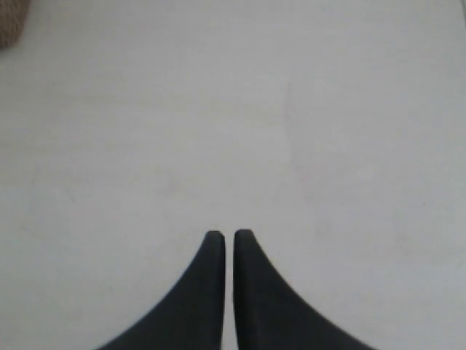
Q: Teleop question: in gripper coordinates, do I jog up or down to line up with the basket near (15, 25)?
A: up
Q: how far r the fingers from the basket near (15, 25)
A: 0.394 m
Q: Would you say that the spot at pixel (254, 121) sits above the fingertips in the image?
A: yes
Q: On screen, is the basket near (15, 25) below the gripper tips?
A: no
